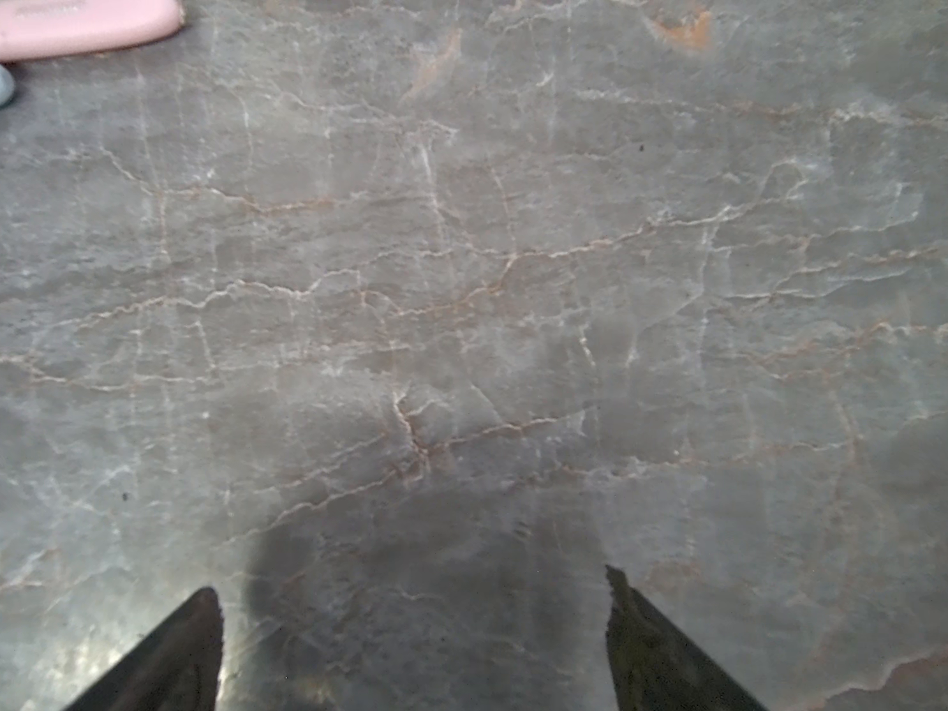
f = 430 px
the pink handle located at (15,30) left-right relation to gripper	left
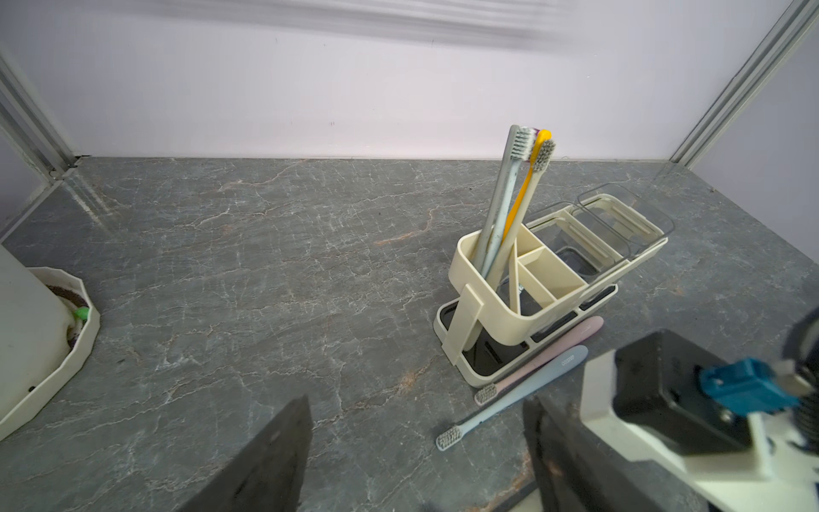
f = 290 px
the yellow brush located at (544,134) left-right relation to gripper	right
